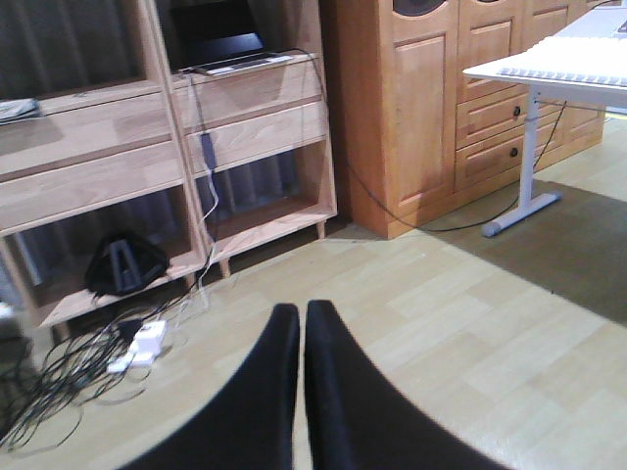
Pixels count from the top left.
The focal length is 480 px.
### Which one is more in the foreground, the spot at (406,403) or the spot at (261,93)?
Should be the spot at (406,403).

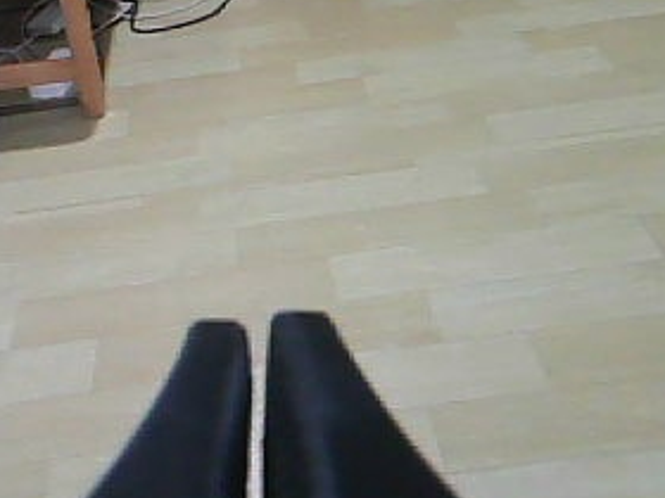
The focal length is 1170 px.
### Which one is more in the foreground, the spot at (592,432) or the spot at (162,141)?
Should be the spot at (592,432).

